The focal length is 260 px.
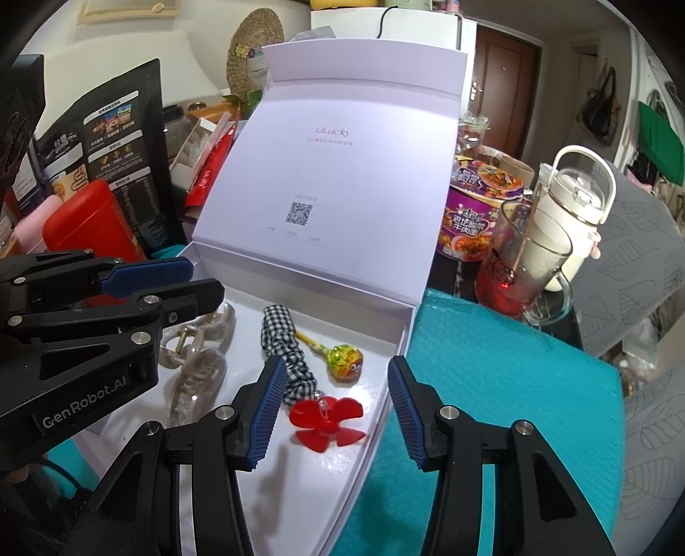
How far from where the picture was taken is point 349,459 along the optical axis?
0.522ft

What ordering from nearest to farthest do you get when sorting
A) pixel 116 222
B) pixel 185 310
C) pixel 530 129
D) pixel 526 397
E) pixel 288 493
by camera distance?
pixel 185 310, pixel 288 493, pixel 526 397, pixel 116 222, pixel 530 129

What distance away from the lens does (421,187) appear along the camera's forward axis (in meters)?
0.189

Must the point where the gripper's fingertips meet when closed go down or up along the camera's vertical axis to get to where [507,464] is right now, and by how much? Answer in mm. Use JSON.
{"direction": "down", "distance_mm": 17}

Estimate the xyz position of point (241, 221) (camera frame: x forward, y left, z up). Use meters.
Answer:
(0.220, 0.085, 0.063)

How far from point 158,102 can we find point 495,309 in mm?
440

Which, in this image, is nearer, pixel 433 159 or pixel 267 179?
pixel 433 159

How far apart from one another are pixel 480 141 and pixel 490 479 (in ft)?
2.029

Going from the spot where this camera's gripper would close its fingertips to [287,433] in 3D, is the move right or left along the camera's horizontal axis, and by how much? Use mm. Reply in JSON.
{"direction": "left", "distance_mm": 38}

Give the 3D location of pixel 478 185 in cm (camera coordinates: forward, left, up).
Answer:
(24.8, -15.9, 11.9)

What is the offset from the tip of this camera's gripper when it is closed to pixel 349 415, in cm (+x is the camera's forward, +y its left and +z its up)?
(2.5, -0.7, -4.2)

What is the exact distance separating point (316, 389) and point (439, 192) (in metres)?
0.183

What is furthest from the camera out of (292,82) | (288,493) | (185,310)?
(292,82)

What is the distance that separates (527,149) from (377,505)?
375.8 cm

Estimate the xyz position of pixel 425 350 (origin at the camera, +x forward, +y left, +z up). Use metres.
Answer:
(0.219, -0.078, -0.051)

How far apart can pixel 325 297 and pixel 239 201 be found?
0.121 m

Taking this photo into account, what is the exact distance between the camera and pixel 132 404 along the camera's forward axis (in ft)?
0.564

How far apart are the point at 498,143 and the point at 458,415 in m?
3.857

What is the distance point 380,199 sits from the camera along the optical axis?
19.5 centimetres

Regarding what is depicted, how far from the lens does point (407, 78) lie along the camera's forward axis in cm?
19.7

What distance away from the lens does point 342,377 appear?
0.191m

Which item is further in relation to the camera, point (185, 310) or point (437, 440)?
point (185, 310)

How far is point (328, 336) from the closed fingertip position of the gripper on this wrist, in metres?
0.097

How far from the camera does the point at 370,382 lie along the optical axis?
199 mm

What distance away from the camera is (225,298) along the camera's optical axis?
0.253m

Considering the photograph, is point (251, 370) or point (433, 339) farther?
point (433, 339)

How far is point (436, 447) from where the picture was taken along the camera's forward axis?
65 mm
